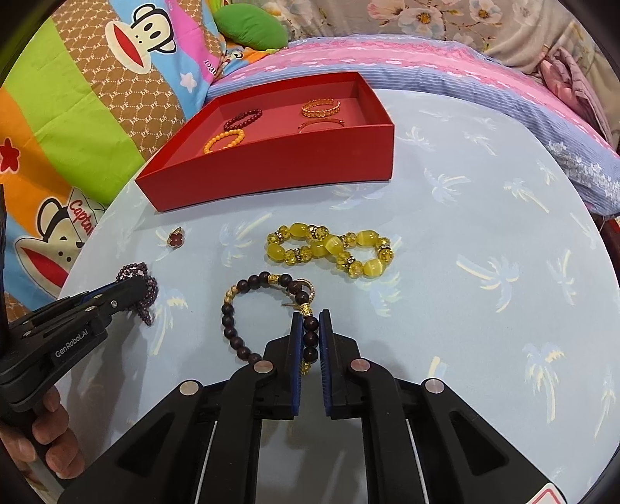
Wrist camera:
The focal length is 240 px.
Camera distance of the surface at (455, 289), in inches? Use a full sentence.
Relative to the camera, the surface at (455, 289) sits at a depth of 4.9 in.
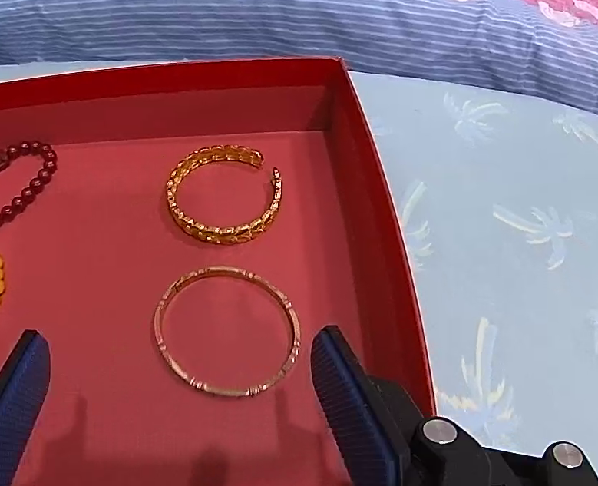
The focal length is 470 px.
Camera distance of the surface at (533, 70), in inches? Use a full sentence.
Relative to the camera, the surface at (533, 70) sits at a depth of 12.6 in.
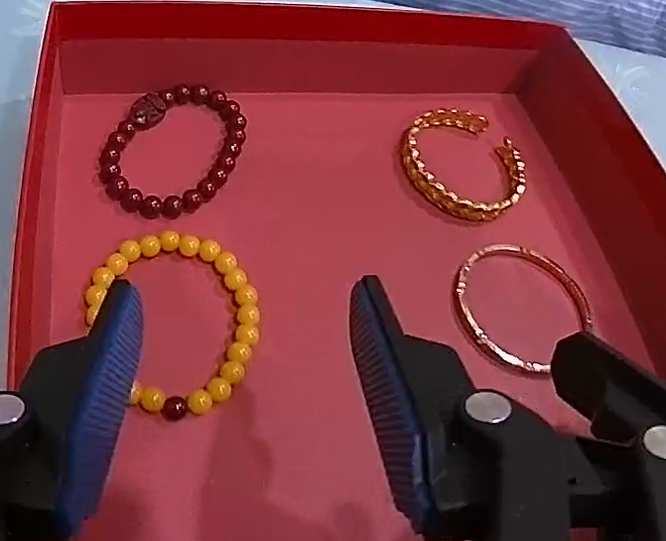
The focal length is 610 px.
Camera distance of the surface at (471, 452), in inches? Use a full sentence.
Relative to the camera, the surface at (471, 452) sits at a depth of 3.2 in.
